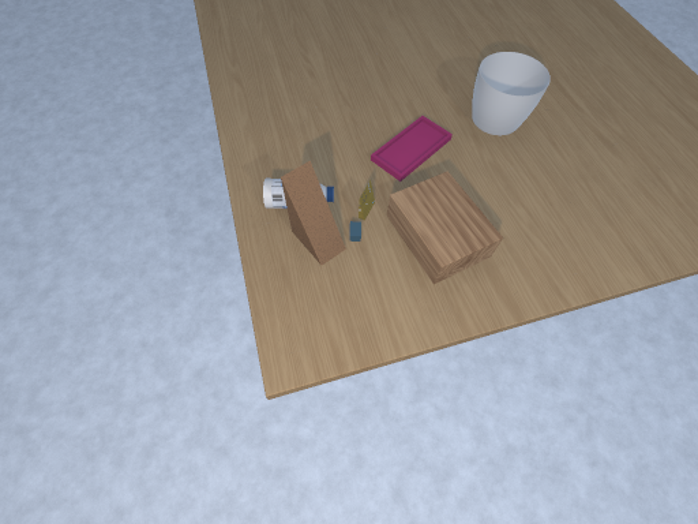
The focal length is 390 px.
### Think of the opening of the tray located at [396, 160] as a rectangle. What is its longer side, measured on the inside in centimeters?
15.6

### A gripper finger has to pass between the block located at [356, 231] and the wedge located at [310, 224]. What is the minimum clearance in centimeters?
1.5

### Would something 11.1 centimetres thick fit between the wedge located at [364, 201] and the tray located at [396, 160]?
no

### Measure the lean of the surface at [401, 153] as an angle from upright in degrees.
90

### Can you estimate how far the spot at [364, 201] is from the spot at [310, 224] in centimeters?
12.5

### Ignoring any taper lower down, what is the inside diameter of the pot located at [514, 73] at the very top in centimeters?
13.8

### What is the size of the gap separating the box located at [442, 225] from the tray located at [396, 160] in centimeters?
6.1

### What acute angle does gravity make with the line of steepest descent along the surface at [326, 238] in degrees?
32

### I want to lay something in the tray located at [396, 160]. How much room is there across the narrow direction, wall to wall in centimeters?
7.1

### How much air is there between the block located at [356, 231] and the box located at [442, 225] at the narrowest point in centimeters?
5.6

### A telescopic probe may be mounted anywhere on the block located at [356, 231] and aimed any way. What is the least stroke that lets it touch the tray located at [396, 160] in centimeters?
13.8

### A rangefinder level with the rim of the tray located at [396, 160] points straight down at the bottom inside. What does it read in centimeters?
0.9

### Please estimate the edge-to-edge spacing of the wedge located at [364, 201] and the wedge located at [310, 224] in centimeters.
6.2

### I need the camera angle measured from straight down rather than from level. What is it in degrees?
29

